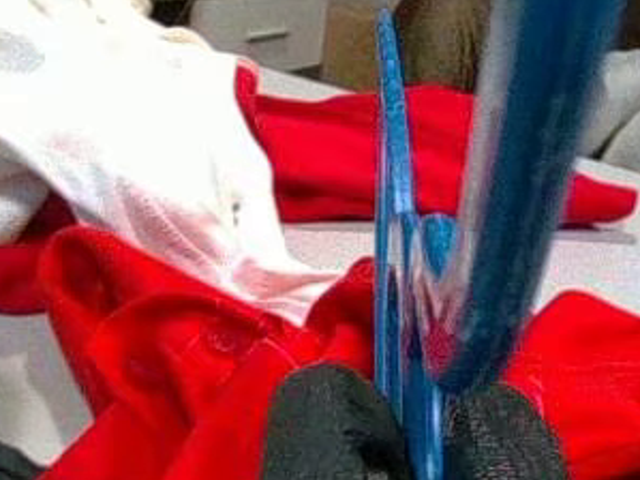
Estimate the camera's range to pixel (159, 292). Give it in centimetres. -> 26.3
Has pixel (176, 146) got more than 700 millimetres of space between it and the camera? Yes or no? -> No
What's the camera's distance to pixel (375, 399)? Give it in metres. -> 0.083
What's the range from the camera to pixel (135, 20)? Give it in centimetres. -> 40.2
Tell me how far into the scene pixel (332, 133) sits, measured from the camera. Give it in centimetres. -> 50.3
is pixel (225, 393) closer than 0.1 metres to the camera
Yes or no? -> No
